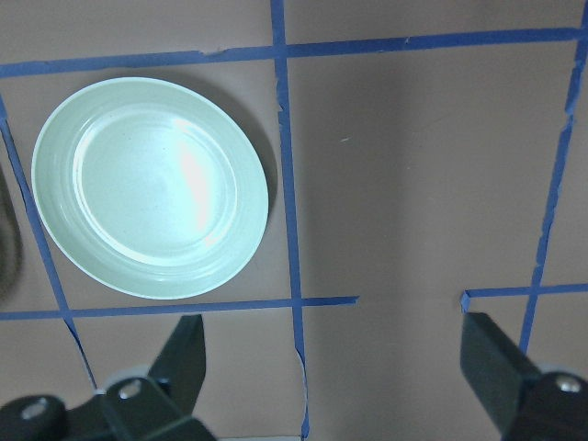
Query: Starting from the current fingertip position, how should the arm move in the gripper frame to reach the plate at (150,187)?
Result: 149 millimeters to the left, then 20 millimeters up, then 224 millimeters forward
